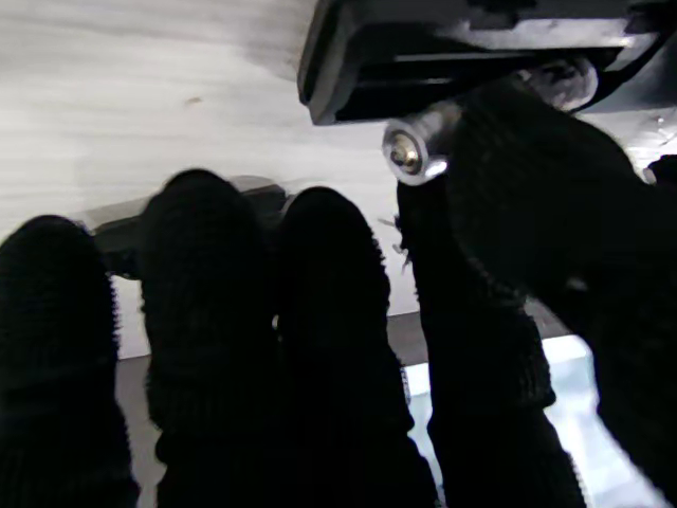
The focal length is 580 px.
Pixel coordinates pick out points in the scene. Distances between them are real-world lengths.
### Between the point at (62, 183) and the point at (653, 50), how far is it? Reply in plain English.
The actual distance between the point at (653, 50) and the point at (62, 183) is close to 0.123 metres.

### Give me the depth of the point at (243, 163). Reply in plain English.
Measured from the camera, the point at (243, 163) is 0.139 metres away.

### the depth at the point at (314, 90)? Reply in plain English.
The point at (314, 90) appears at a camera distance of 0.097 metres.

### Estimate depth: the point at (62, 183). Reply in plain English.
The depth of the point at (62, 183) is 0.131 metres.

